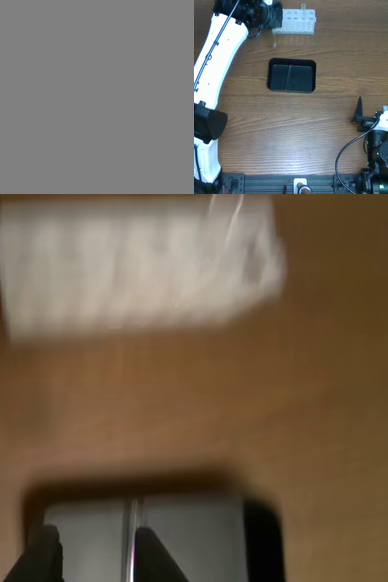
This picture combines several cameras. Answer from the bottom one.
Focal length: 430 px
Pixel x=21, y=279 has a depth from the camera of 0.25 meters.
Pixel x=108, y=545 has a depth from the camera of 0.33 meters.
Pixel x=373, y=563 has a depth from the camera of 0.41 meters.
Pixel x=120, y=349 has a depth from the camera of 0.35 meters.
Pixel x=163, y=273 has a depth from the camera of 0.28 meters.
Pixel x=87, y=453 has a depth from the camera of 0.33 meters.
